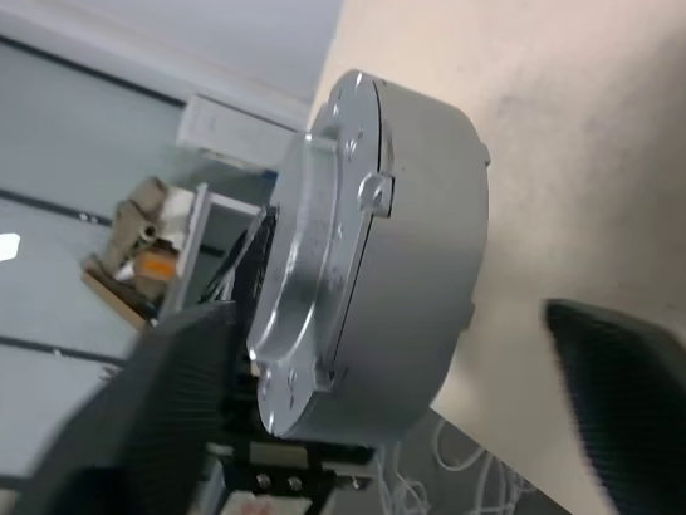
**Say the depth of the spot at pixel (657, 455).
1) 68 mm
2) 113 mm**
1

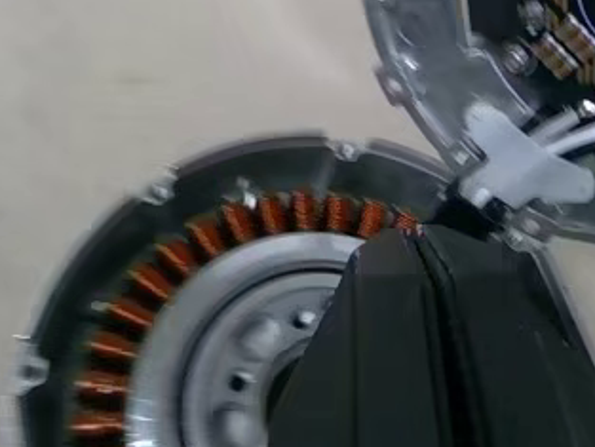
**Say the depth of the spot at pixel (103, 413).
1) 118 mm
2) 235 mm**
1

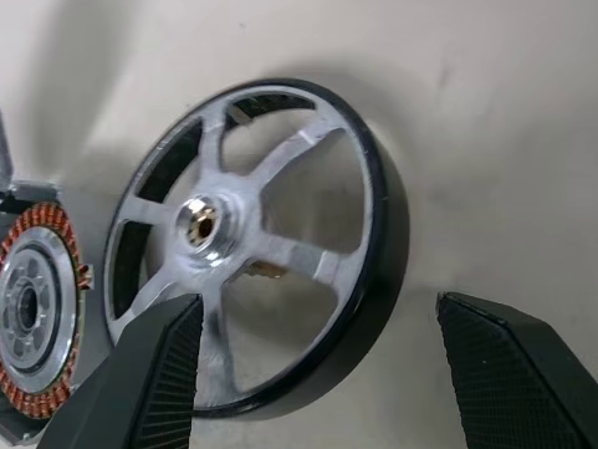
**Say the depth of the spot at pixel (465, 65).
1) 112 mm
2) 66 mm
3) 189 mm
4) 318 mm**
1

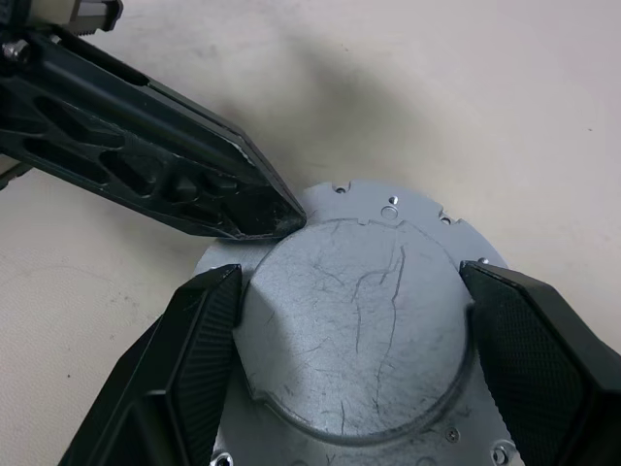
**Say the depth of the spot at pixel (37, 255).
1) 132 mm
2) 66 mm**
1

